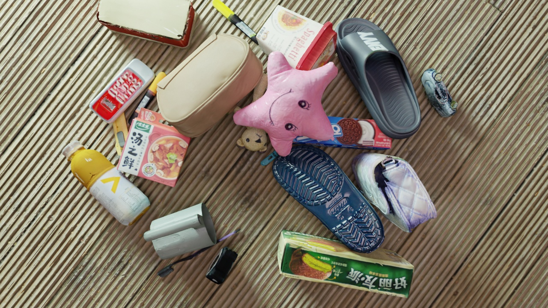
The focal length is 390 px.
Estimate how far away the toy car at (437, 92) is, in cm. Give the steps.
Endpoints: (425, 70), (450, 116)
Physical span ≈ 10.5 cm
Apparent span = √((450 − 425)² + (116 − 70)²) = 52 px
Distance from the camera = focal length × physical span ÷ apparent span = 390 × 10.5 ÷ 52 = 78.8 cm
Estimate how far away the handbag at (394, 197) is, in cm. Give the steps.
Endpoints: (361, 153), (411, 232)
Physical span ≈ 16.8 cm
Apparent span = √((411 − 361)² + (232 − 153)²) = 93 px
Distance from the camera = focal length × physical span ÷ apparent span = 390 × 16.8 ÷ 93 = 70.5 cm
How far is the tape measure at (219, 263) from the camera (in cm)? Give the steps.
Endpoints: (231, 249), (213, 282)
Physical span ≈ 7.3 cm
Apparent span = √((231 − 213)² + (282 − 249)²) = 38 px
Distance from the camera = focal length × physical span ÷ apparent span = 390 × 7.3 ÷ 38 = 74.9 cm
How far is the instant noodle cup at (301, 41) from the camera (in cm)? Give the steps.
Endpoints: (260, 28), (334, 52)
Physical span ≈ 14.8 cm
Apparent span = √((334 − 260)² + (52 − 28)²) = 78 px
Distance from the camera = focal length × physical span ÷ apparent span = 390 × 14.8 ÷ 78 = 74.0 cm
